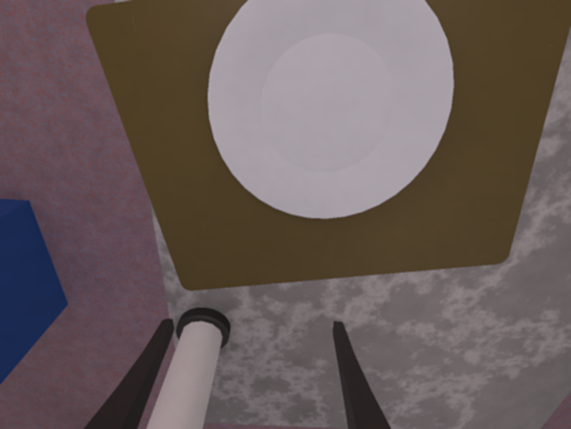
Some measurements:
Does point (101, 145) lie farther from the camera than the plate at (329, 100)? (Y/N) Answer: Y
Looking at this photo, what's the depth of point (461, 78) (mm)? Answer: 353 millimeters
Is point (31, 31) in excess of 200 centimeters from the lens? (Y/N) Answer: N
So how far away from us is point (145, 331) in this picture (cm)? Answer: 168.7 centimeters
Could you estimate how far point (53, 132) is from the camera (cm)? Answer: 117.9 centimeters
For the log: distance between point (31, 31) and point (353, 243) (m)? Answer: 1.257 meters
